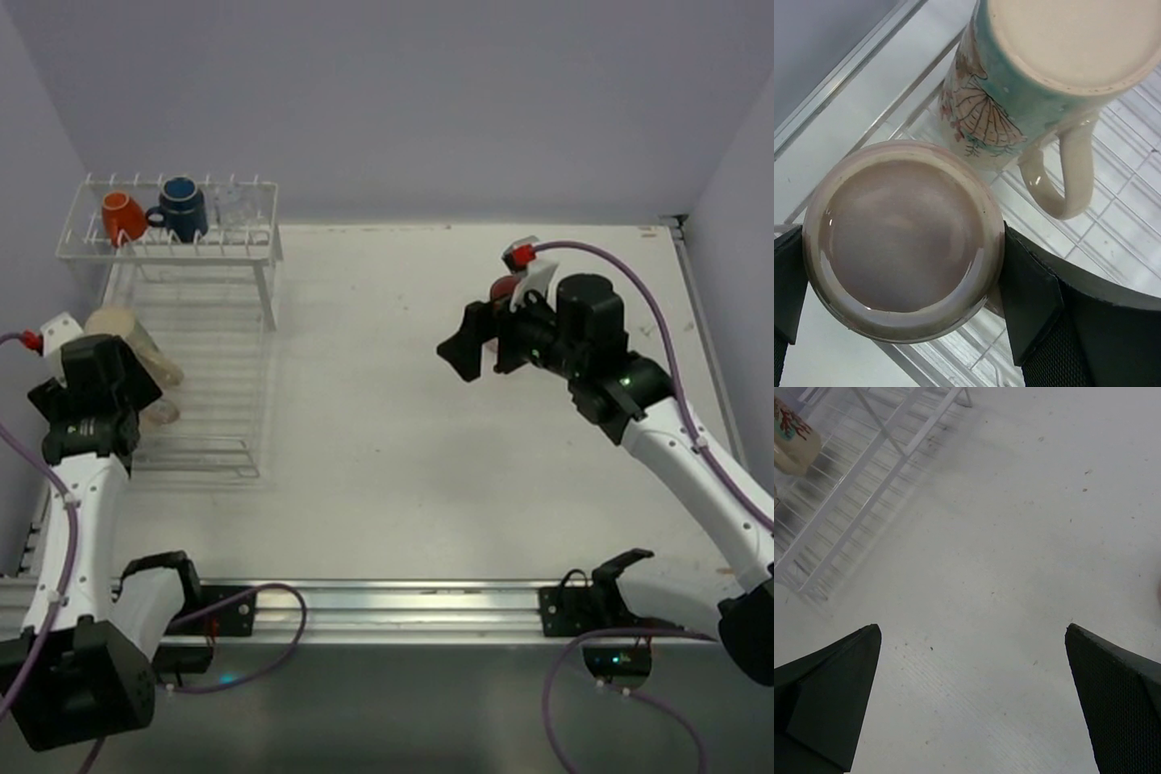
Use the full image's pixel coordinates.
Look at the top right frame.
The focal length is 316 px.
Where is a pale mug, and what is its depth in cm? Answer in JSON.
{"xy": [903, 242], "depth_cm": 12.8}
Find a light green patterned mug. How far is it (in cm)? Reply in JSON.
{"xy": [1036, 72], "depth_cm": 11.8}
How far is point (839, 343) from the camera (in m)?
0.29
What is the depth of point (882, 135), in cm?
30.0
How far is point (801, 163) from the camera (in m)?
0.30
